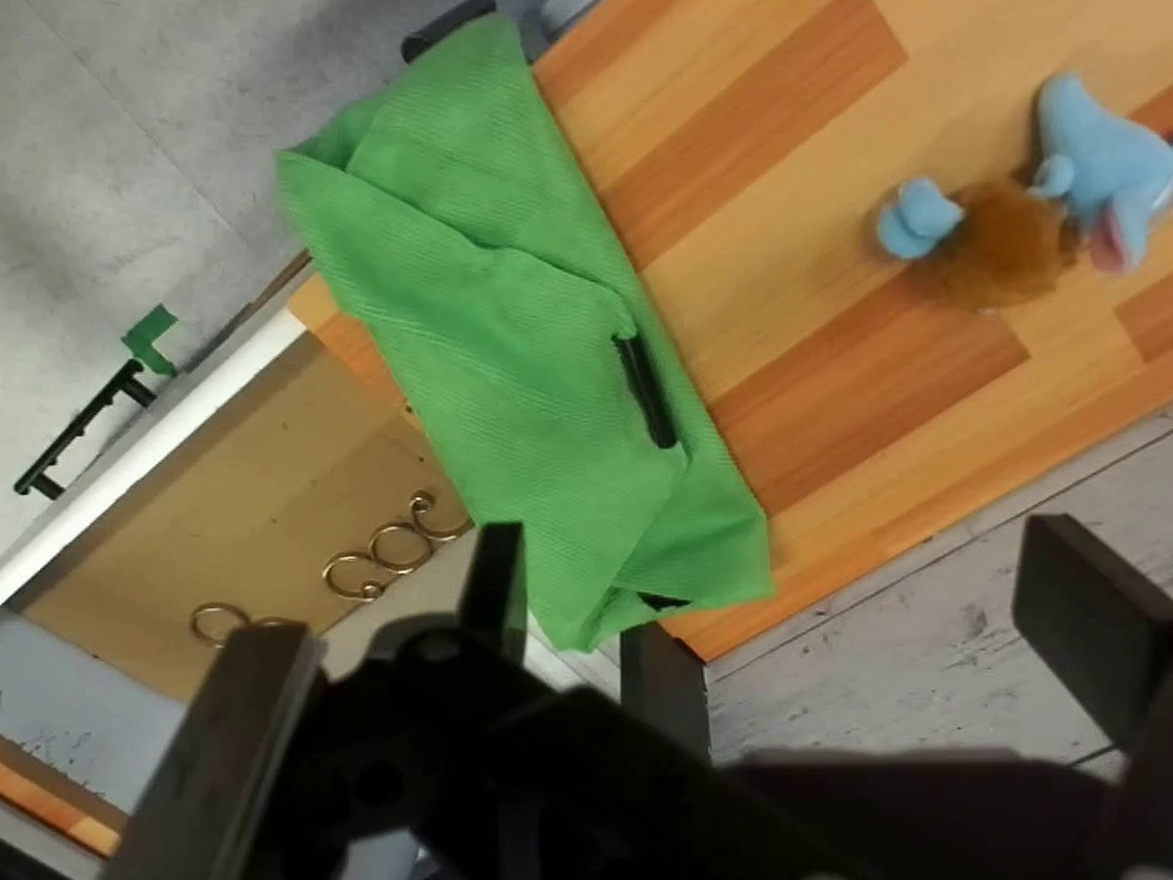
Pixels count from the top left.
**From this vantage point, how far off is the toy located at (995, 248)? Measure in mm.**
293 mm

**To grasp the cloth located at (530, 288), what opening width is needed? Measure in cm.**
9.8 cm

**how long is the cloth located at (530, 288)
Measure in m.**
0.232 m

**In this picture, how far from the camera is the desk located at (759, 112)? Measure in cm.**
29.7 cm

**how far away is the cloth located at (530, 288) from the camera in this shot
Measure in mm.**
321 mm

